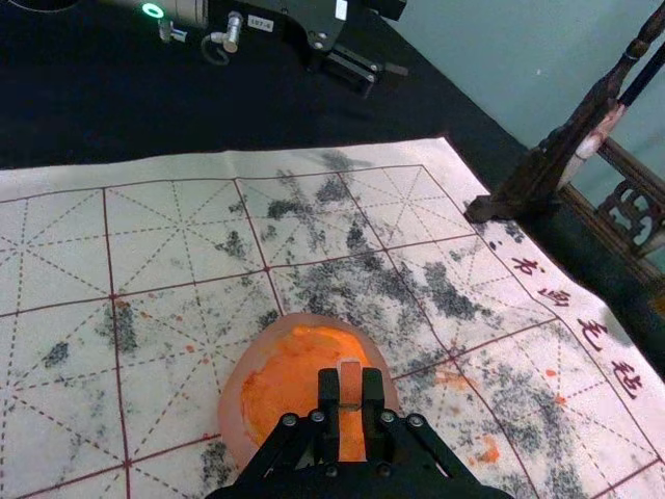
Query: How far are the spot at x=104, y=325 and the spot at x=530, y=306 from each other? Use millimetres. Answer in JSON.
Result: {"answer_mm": 296}
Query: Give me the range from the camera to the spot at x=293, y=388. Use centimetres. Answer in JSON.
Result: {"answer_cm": 22.1}
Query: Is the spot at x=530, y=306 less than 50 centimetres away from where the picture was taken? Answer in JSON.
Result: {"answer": true}
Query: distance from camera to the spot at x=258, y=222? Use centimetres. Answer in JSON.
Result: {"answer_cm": 31.7}
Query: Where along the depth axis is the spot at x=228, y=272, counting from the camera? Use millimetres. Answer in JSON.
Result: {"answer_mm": 280}
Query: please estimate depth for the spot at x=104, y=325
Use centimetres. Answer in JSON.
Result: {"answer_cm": 23.7}
